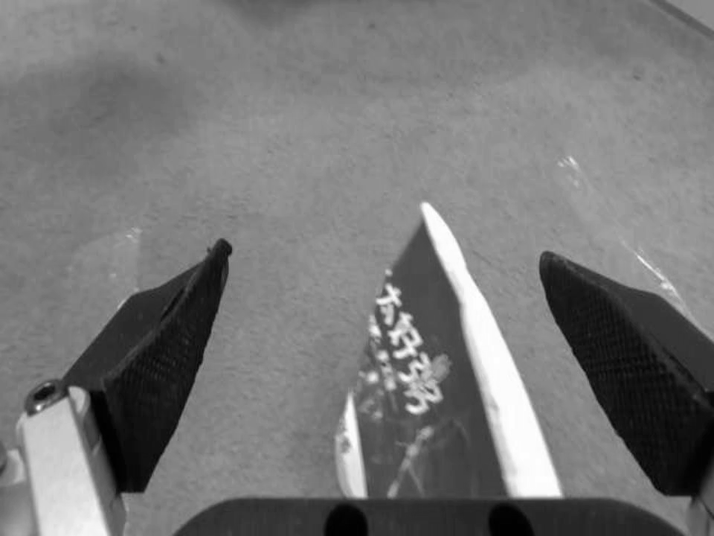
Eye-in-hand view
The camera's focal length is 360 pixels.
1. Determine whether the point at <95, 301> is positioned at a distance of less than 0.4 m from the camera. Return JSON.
{"answer": true}
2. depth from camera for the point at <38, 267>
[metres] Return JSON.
{"answer_m": 0.269}
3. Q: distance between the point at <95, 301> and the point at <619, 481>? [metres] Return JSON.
{"answer_m": 0.357}
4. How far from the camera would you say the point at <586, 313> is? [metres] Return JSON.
{"answer_m": 0.098}
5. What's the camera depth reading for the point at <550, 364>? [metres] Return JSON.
{"answer_m": 0.259}
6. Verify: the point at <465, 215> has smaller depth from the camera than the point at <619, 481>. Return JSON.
{"answer": false}
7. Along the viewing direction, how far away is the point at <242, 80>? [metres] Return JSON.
{"answer_m": 0.396}
